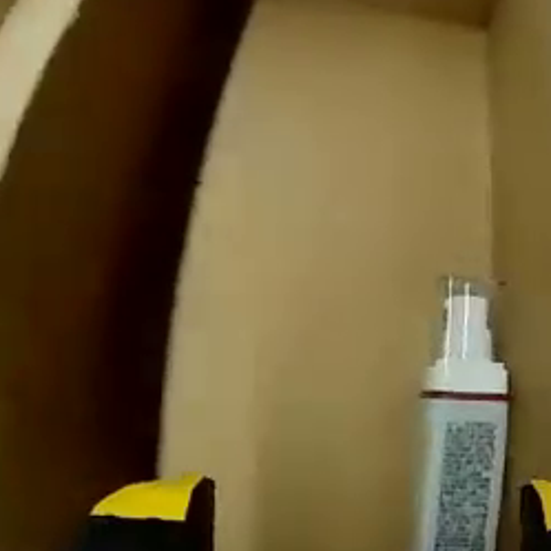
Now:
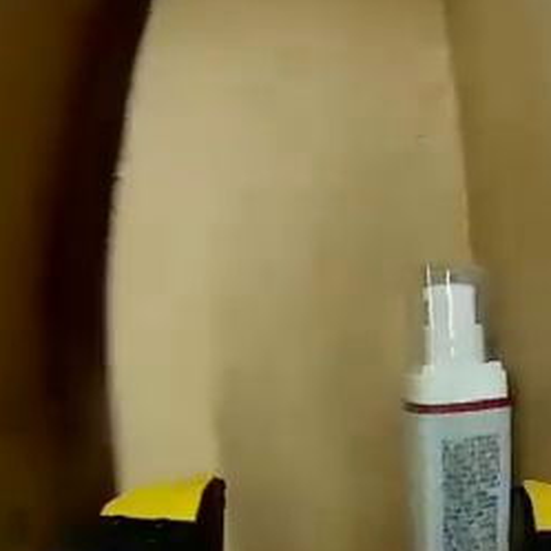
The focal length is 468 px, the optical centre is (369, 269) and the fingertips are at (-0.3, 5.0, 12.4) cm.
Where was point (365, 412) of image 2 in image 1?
[386, 399]
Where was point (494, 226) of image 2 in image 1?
[511, 252]
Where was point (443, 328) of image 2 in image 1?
[458, 331]
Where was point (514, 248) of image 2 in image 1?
[526, 271]
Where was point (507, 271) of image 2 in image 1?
[519, 289]
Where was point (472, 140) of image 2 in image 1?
[500, 180]
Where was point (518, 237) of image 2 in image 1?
[529, 261]
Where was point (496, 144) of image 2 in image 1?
[519, 185]
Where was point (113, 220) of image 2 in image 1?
[193, 216]
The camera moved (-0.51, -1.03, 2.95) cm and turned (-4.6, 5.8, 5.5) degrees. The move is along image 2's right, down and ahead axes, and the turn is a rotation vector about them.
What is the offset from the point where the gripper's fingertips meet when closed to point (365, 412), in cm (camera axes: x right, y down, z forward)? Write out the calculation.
Match in image 1: (386, 399)
Lens distortion: small
Corrected for the turn = (386, 399) rotated by (4.6, -5.8, -5.5) degrees = (349, 359)
Parallax in y = 359 − 412 = -53 px
Pixels from centre = 359 − 269 = 90 px
Depth = (focal length × move down − pixels from centre × move ahead) ÷ parallax = (468 × (-1.03) − 90 × 2.95) ÷ (-53) = (-482.04 − 265.5) ÷ (-53) = -747.54 ÷ (-53) = 14.1 cm
Right of the camera = (x − centre x) × depth ÷ focal length = (365 − 369) × 14.1 ÷ 468 = -0.1 cm
Down from the camera = (y − centre y) × depth ÷ focal length = (412 − 269) × 14.1 ÷ 468 = 4.3 cm
Offset = (right, down, depth) − fingertips = (-0.1, 4.3, 14.1) − (-0.3, 5.0, 12.4) = (0.2, -0.7, 1.7) cm
Between the fingers? no
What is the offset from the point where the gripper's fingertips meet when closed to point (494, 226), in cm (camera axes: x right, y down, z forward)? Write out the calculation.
Match in image 1: (511, 252)
Lens distortion: small
Corrected for the turn = (511, 252) rotated by (4.6, -5.8, -5.5) degrees = (458, 204)
Parallax in x = 458 − 494 = -36 px
Pixels from centre = 458 − 369 = 89 px
Depth = (focal length × move right − pixels from centre × move ahead) ÷ parallax = (468 × (-0.51) − 89 × 2.95) ÷ (-36) = (-238.68 − 262.55) ÷ (-36) = -501.23 ÷ (-36) = 13.9 cm
Right of the camera = (x − centre x) × depth ÷ focal length = (494 − 369) × 13.9 ÷ 468 = 3.7 cm
Down from the camera = (y − centre y) × depth ÷ focal length = (226 − 269) × 13.9 ÷ 468 = -1.3 cm
Offset = (right, down, depth) − fingertips = (3.7, -1.3, 13.9) − (-0.3, 5.0, 12.4) = (4.0, -6.3, 1.5) cm
Between the fingers? no
